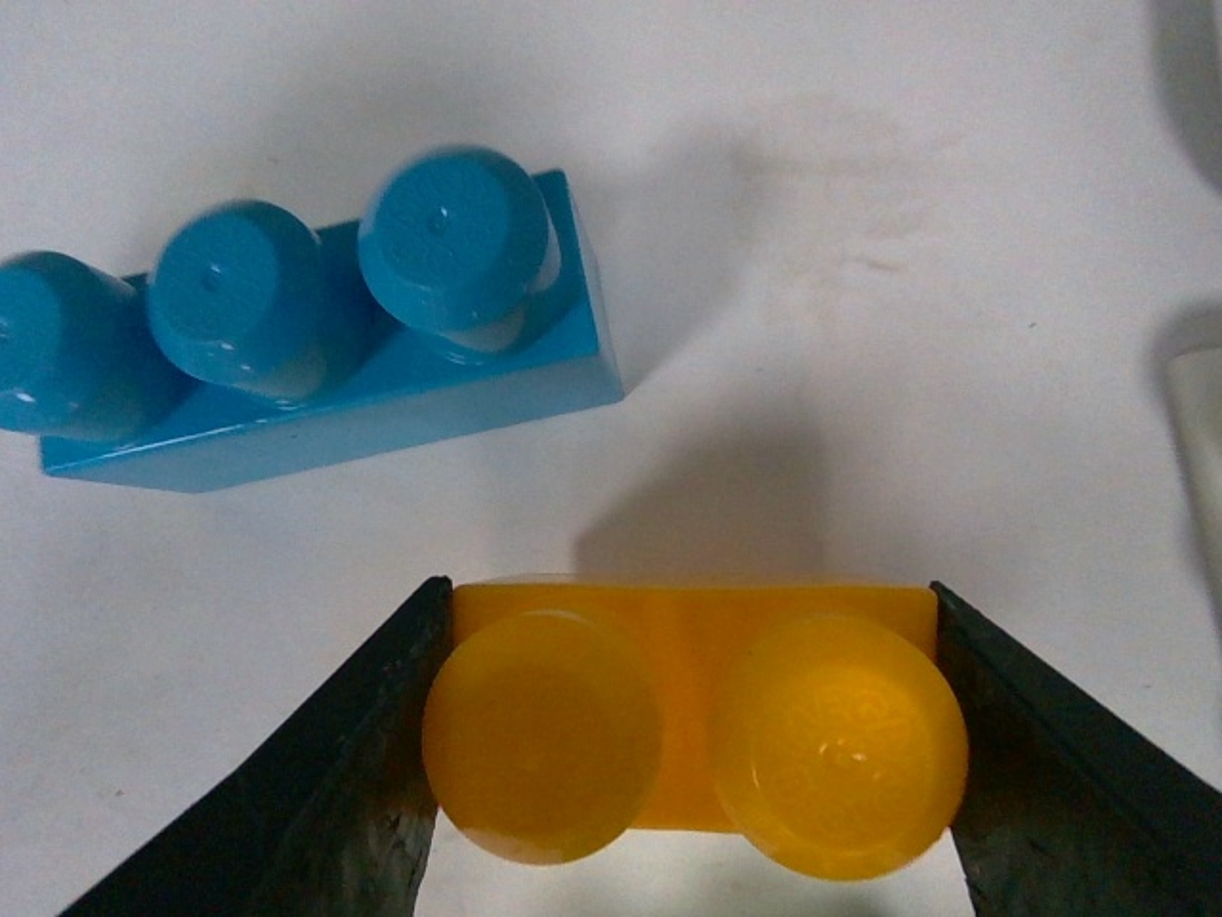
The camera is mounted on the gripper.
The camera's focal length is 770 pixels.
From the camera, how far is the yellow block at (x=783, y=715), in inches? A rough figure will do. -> 3 in.
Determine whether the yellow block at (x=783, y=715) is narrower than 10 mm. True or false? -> False.
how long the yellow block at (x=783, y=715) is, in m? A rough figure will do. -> 0.06 m.
